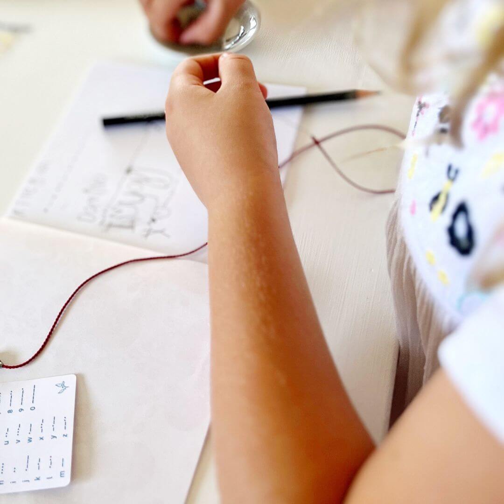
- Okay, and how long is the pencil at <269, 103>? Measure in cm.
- 17.0 centimetres
